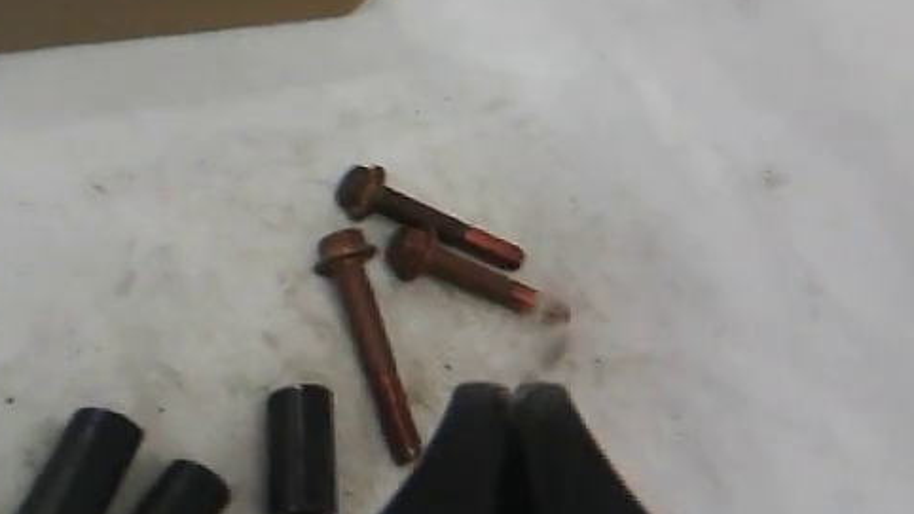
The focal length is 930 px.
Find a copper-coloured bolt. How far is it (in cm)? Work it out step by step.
Location: (344, 251)
Edges: (339, 231), (393, 458)
Size in the image = sqrt((393 - 339)^2 + (458 - 231)^2) = 233 px
Physical size ≈ 7.0 cm
Depth = focal length * physical size / size in the image = 930 * 7.0 / 233 = 27.9 cm
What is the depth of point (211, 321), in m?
0.269
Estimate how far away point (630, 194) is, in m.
0.408
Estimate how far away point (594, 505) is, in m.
0.086
